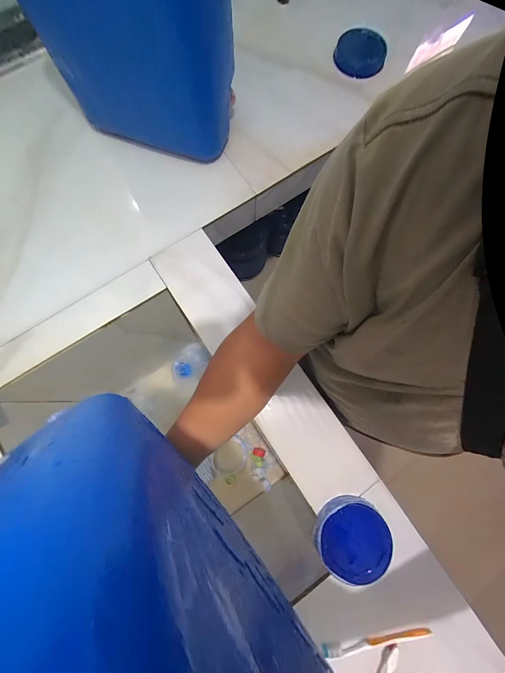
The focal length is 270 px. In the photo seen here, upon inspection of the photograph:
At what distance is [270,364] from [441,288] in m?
0.203

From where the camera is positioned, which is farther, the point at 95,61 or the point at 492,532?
the point at 492,532

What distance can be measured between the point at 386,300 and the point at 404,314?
0.017 meters

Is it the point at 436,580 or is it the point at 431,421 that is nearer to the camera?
the point at 431,421

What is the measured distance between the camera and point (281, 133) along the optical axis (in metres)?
0.712

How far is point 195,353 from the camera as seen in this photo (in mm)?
928

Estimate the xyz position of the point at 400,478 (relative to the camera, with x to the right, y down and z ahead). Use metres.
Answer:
(0.709, 0.681, 1.308)

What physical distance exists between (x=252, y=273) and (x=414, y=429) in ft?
3.893

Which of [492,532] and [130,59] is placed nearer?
[130,59]

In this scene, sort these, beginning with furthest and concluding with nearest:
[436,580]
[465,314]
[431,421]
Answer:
1. [436,580]
2. [431,421]
3. [465,314]

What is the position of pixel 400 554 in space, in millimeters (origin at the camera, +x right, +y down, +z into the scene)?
(248, 367, 458)

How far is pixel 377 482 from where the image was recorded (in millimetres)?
483

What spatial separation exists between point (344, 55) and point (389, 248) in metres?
0.770

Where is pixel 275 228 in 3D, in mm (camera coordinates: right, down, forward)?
(99, -466, 1181)

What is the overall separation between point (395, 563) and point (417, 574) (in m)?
0.039

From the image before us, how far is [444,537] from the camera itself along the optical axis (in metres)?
1.224

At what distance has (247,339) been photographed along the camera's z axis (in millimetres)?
349

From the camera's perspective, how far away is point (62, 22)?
0.368m

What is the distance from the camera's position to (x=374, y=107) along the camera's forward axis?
0.182 m

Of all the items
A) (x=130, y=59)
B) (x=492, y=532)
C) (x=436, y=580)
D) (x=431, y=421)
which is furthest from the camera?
(x=492, y=532)

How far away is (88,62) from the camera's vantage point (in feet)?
1.412

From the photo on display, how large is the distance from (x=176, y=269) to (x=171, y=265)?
0.013 meters

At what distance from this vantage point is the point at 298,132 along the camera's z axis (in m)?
0.740
